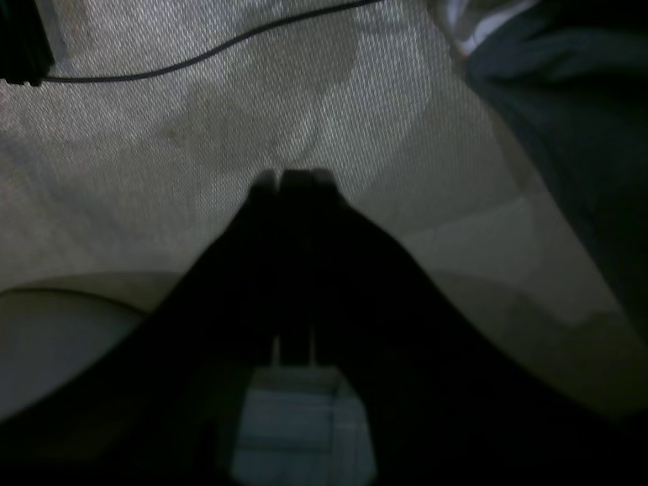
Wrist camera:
What's the camera's distance to pixel (411, 13) in cm?
25.2
What's the range from the camera to pixel (383, 99) in cm?
29.2
Assess if pixel (50, 172) is at a larger distance from the camera than pixel (308, 18). (yes/no)
yes
Is the camera closer to pixel (169, 209) than to pixel (156, 53)? (yes/no)
no
In this picture, how far from the camera is pixel (358, 41) in cm?
26.2
